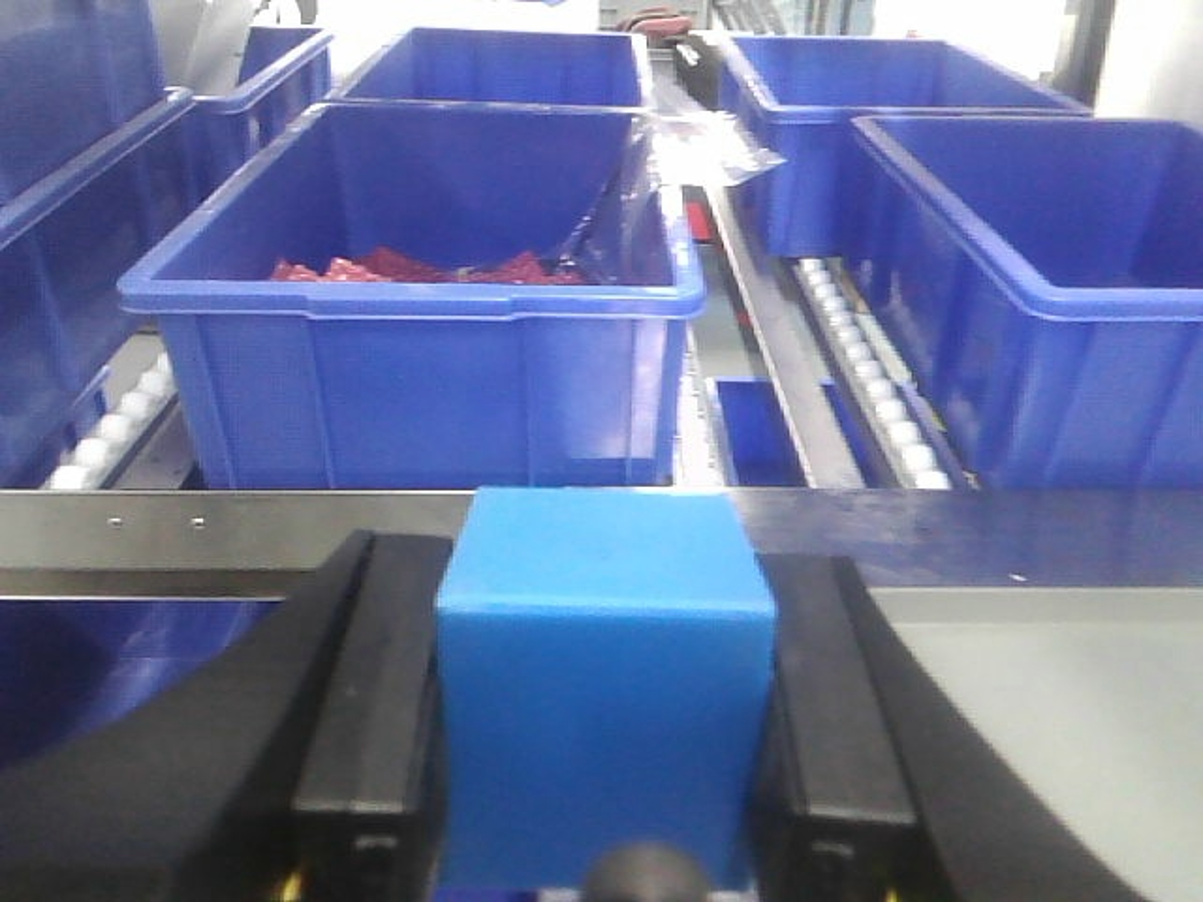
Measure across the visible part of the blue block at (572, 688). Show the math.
True size: about 3.4 cm
Endpoints: (444, 688), (767, 688)
Size in pixels = 767 - 444 = 323 px
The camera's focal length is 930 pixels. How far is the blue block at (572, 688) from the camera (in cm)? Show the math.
Distance from the camera = focal length * true size / size in pixels = 930 * 3.4 / 323 = 9.8 cm
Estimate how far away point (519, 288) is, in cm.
56.1
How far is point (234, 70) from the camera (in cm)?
117.9
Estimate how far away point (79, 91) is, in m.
0.759
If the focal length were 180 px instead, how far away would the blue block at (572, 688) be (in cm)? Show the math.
Distance from the camera = focal length * true size / size in pixels = 180 * 3.4 / 323 = 1.9 cm
